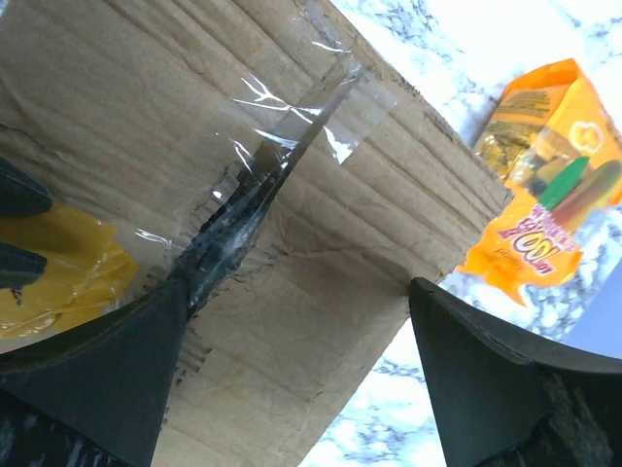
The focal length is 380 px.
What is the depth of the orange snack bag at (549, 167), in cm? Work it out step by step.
Actual size ~ 17.3 cm
Edges: (487, 282), (593, 88)
Apparent size = sqrt((593 - 487)**2 + (282 - 88)**2) = 221 px
Depth = focal length * actual size / apparent size = 380 * 17.3 / 221 = 29.7 cm
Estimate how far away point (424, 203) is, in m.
0.140
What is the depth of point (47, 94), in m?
0.100
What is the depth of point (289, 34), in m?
0.114
